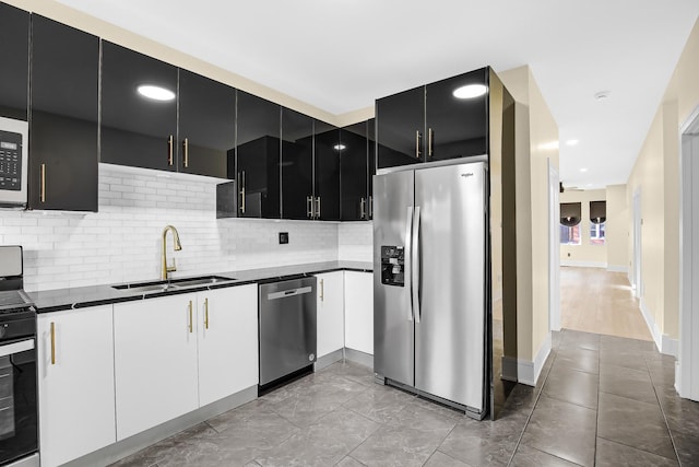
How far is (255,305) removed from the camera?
277cm

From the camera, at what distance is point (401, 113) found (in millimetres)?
3014

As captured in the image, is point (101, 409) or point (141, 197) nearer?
point (101, 409)

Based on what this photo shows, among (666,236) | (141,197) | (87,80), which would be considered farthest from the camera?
(666,236)

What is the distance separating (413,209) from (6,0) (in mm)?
2951

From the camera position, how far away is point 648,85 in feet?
11.4

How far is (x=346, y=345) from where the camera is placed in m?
3.64

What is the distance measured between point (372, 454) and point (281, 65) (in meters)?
3.10

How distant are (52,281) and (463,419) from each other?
115 inches

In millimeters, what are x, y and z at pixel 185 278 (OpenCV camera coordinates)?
(-1348, 367, 2877)

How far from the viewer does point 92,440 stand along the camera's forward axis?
1914 millimetres

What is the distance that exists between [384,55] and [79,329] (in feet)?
9.34

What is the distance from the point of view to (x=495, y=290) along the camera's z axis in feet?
8.34

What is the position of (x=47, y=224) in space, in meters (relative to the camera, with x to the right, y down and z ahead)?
(-1.91, -0.06, 2.22)

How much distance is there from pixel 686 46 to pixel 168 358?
4.37 m

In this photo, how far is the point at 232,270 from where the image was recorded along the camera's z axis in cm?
330

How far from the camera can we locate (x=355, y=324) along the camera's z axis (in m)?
3.57

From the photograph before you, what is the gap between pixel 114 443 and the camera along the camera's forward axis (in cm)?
201

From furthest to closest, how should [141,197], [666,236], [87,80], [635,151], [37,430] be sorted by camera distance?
[635,151] → [666,236] → [141,197] → [87,80] → [37,430]

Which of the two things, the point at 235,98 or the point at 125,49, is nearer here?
the point at 125,49

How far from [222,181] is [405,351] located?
6.83ft

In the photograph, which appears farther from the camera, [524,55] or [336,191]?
[336,191]

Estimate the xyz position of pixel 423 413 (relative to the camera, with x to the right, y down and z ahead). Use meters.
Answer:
(0.55, 1.33, 2.60)
